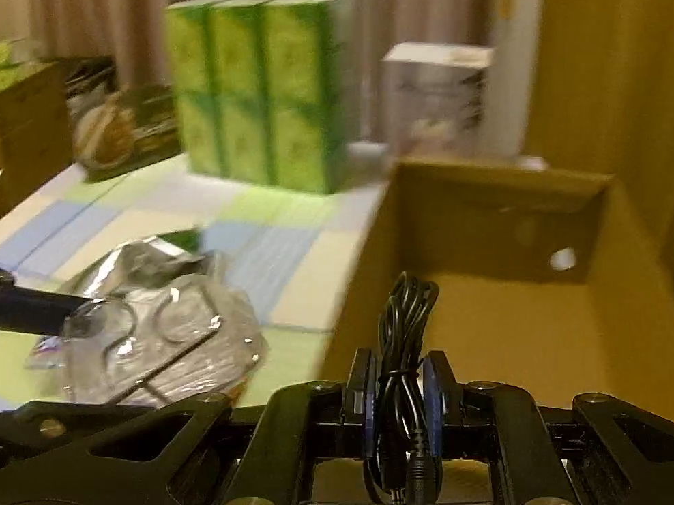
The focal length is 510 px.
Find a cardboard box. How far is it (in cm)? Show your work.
Pixel: (435, 84)
Edges: (384, 97), (483, 101)
Size in the image = √((483 − 384)² + (101 − 97)²) = 99 px
Real size ≈ 12.9 cm
Distance = focal length × real size ÷ size in the image = 510 × 12.9 ÷ 99 = 66.5 cm
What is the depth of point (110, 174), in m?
0.704
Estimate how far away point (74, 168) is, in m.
0.740
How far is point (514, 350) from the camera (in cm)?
44.1
